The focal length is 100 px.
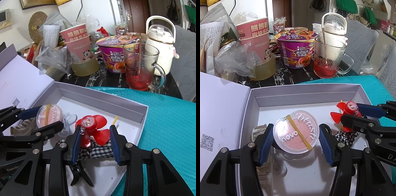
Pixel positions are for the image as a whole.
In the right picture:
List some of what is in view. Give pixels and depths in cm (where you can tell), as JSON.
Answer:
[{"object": "round clear blush compact", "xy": [296, 133]}, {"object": "beige clip", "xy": [259, 129], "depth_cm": 15.1}, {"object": "tape roll", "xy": [263, 69], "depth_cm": 25.9}, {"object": "open white box", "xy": [304, 86], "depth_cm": 16.9}, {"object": "glass mug", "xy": [327, 56]}]

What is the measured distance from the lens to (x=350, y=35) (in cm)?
47.2

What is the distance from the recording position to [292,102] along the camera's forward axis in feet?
0.636

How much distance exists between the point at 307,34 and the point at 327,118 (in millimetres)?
268

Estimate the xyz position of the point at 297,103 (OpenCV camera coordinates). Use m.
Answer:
(0.000, 0.011, 0.200)

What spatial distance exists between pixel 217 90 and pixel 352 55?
2.123 feet

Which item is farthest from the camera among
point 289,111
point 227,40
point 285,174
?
point 227,40

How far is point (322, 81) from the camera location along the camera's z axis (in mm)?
254

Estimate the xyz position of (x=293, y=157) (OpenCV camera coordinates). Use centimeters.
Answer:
(-0.7, 9.8, 13.9)

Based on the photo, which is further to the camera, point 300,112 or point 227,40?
point 227,40

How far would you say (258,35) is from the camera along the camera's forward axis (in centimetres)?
18.3

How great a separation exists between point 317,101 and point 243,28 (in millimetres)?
241

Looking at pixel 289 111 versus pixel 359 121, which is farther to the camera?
pixel 289 111

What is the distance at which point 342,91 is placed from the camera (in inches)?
7.33

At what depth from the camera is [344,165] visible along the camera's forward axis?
0.051 metres

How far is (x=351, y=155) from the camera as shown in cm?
6.0

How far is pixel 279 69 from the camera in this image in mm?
311
